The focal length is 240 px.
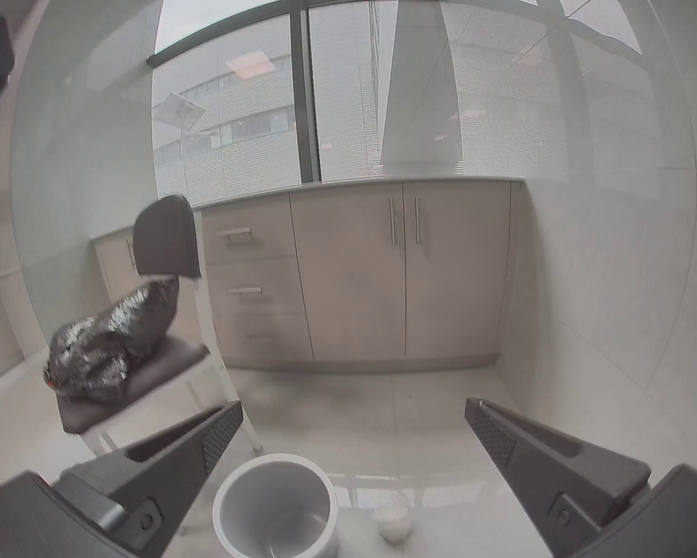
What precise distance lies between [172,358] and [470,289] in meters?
0.93

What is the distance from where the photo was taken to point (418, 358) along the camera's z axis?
909mm

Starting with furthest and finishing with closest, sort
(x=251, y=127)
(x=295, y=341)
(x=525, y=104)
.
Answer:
(x=251, y=127)
(x=295, y=341)
(x=525, y=104)

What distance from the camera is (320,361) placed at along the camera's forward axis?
1011 mm

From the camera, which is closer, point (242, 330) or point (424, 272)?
point (424, 272)

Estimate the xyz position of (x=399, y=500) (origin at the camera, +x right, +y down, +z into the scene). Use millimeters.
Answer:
(137, 589, 476)

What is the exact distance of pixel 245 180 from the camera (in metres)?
1.25

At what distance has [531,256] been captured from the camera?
2.160ft

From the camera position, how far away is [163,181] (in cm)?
132.8

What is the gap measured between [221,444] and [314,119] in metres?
1.40

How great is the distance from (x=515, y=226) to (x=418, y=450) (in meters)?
0.81

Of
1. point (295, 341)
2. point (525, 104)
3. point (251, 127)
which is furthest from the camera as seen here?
point (251, 127)

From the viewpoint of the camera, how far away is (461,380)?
35.32 inches

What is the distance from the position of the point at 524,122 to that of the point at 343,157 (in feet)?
2.86

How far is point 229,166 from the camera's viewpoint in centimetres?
123.9

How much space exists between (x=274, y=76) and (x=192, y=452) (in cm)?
156.8

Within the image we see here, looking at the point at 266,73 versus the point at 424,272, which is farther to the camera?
the point at 266,73

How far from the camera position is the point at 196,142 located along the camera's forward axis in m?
1.22

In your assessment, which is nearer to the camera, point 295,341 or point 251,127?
point 295,341

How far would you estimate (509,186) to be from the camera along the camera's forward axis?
0.68 m

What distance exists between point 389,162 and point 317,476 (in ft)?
4.33

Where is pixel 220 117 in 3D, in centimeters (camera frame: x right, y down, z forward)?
(-76.1, -96.6, 115.2)

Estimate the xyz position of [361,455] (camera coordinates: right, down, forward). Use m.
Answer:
(0.041, 0.549, 0.633)
